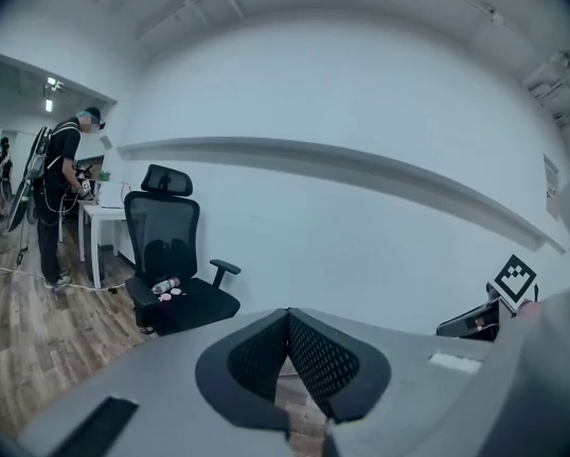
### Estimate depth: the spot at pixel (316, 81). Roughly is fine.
The camera is 795 mm from the spot at pixel (316, 81).

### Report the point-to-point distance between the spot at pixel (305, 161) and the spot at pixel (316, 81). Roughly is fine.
It's about 545 mm.

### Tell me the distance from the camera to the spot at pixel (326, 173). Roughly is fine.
The camera is 961 mm from the spot at pixel (326, 173).

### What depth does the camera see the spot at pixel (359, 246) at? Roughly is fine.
It's 932 mm away.

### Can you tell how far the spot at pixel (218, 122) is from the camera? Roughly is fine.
It's 975 mm away.

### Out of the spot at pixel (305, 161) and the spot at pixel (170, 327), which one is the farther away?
That would be the spot at pixel (305, 161).

